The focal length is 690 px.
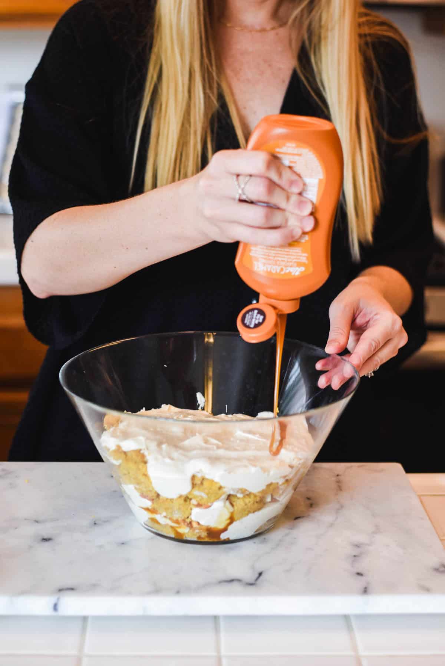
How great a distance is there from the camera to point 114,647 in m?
0.60

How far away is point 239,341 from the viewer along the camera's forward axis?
0.91 m

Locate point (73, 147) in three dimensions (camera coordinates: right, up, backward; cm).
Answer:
(-22, 28, -102)

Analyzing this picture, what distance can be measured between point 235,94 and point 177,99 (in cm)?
12

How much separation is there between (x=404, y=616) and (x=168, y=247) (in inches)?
18.7

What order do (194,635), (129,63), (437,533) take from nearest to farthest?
1. (194,635)
2. (437,533)
3. (129,63)

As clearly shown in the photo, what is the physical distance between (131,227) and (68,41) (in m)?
0.39

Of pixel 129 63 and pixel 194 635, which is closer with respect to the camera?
pixel 194 635

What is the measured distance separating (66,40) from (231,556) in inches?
31.4

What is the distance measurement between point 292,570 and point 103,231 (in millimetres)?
473

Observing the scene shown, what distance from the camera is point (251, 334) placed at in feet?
2.31

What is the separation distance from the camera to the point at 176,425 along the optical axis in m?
0.70

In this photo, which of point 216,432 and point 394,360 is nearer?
point 216,432

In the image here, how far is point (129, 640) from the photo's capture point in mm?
612

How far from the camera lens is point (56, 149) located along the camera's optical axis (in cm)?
103

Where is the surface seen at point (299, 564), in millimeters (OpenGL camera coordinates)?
(78, -234, -695)

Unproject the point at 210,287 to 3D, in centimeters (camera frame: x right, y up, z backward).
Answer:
(-2, 7, -113)

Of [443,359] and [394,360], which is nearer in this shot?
[394,360]

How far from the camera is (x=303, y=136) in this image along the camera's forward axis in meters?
0.65

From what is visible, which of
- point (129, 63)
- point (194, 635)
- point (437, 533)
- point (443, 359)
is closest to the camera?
point (194, 635)

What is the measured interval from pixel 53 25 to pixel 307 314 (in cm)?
135

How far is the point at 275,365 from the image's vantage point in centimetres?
92

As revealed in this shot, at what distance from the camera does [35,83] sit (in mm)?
1049
